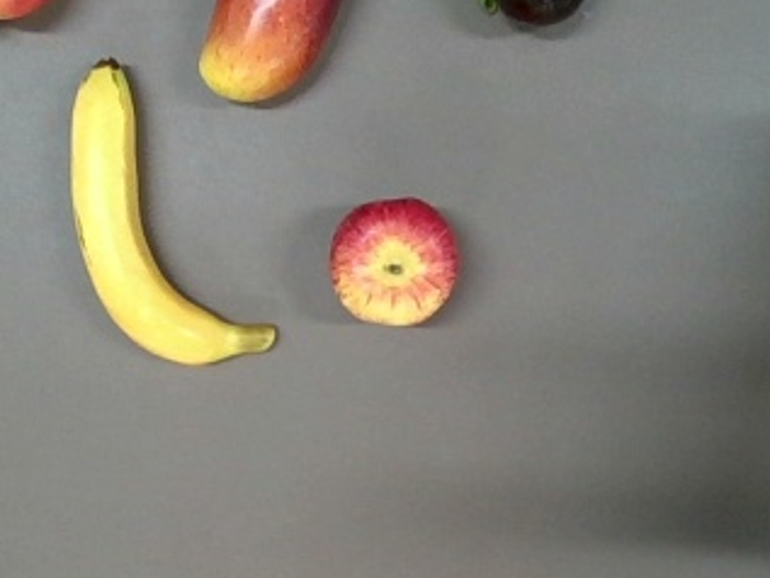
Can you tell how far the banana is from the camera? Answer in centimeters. ~56.7 cm
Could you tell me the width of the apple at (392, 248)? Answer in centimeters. ~7.1 cm
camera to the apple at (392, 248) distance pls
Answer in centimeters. ~52.5 cm
